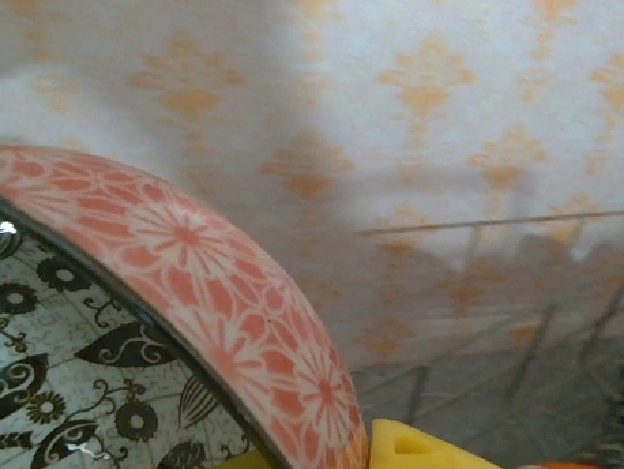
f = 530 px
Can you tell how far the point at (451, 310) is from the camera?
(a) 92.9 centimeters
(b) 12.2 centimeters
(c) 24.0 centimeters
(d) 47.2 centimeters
d
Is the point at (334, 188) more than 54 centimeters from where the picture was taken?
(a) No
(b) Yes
a
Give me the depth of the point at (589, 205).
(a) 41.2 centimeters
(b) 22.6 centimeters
a
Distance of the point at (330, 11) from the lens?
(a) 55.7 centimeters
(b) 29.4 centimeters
b
